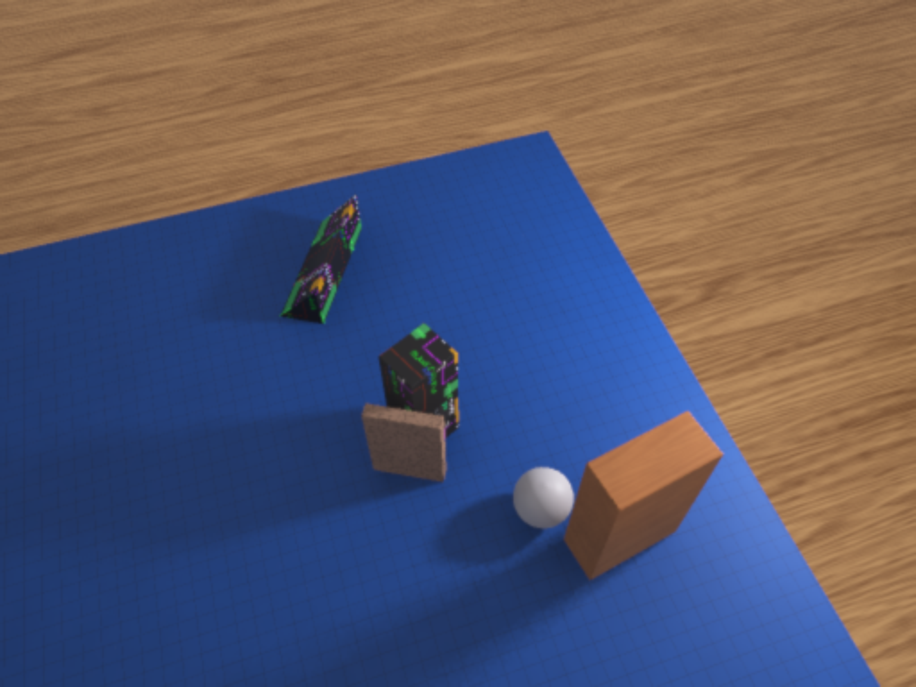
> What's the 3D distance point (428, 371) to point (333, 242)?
About 27.5 centimeters.
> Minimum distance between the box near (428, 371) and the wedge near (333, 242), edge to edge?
About 16.0 centimeters.
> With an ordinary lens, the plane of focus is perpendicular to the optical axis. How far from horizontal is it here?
About 35 degrees.
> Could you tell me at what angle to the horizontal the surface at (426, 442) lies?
About 90 degrees.
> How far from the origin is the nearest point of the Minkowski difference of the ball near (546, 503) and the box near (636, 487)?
About 0.8 centimeters.
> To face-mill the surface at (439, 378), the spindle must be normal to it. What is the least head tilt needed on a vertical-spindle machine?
About 89 degrees.
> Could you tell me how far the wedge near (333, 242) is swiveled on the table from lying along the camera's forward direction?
About 13 degrees.
